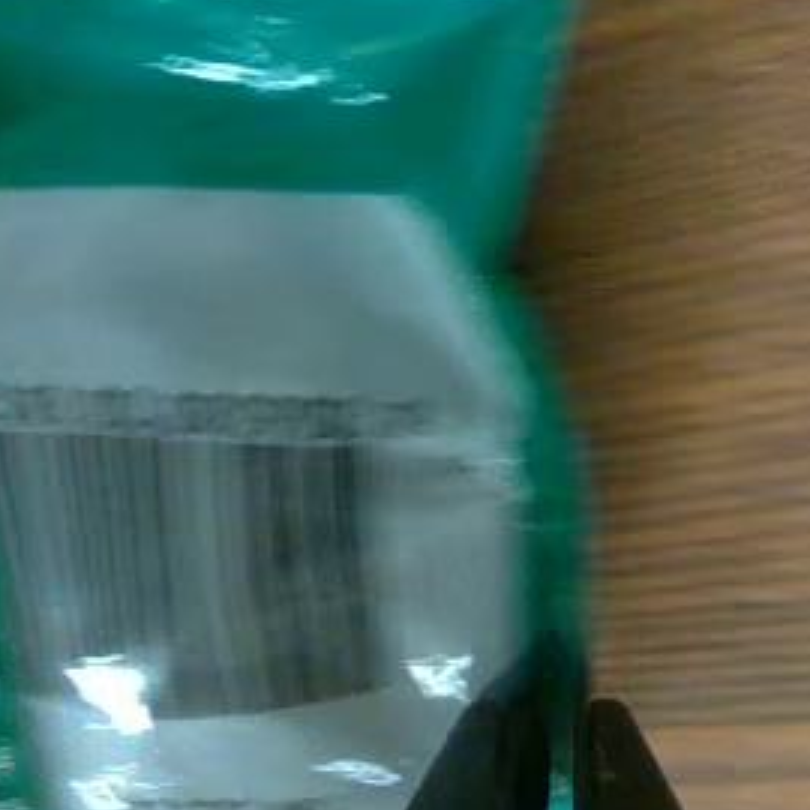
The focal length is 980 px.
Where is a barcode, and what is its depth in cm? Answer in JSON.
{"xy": [178, 541], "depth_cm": 9.0}
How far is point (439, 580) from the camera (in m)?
0.092
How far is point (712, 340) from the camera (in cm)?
8.5
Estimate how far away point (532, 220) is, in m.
0.085
